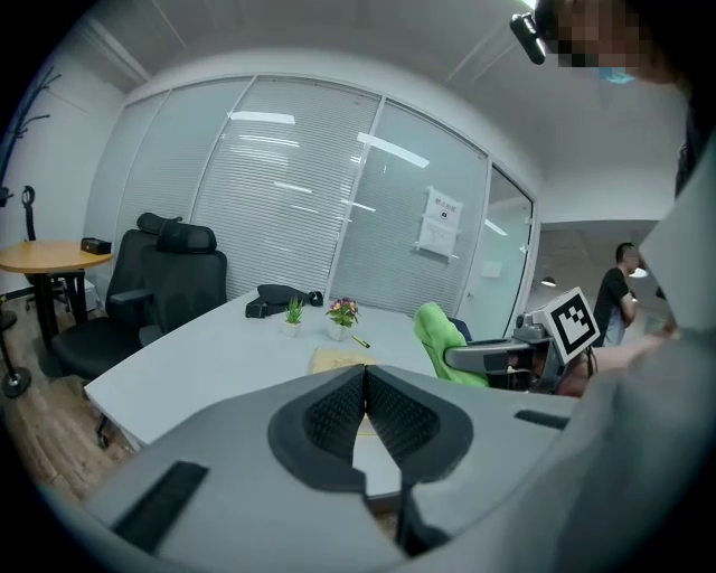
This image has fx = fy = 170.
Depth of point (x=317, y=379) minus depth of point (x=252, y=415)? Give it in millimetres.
36mm

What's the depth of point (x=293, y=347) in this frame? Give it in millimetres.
458mm

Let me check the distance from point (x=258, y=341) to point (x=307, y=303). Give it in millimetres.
461mm

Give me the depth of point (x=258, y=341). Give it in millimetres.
425mm

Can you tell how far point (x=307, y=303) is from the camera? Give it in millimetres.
882mm

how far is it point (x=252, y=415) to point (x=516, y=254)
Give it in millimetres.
2312mm

